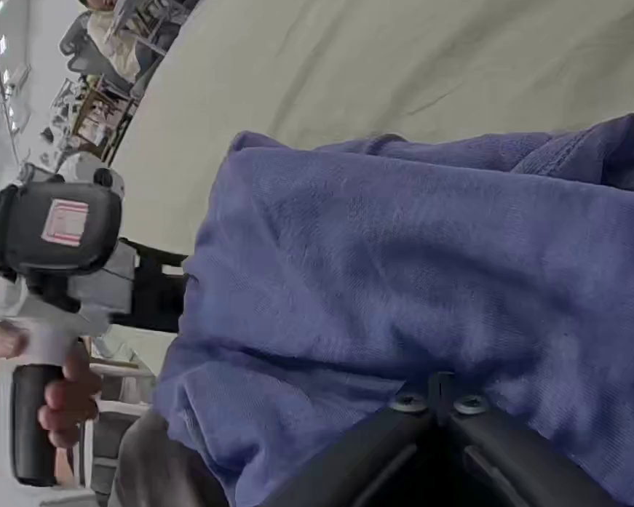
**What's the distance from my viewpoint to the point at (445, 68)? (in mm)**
Approximately 178 millimeters.

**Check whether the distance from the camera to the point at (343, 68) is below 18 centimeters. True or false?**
False.

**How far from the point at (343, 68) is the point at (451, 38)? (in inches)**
Approximately 3.5 inches.

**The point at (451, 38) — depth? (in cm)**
Approximately 18.2 centimeters.

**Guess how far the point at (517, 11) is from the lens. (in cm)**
Approximately 15.3 centimeters.

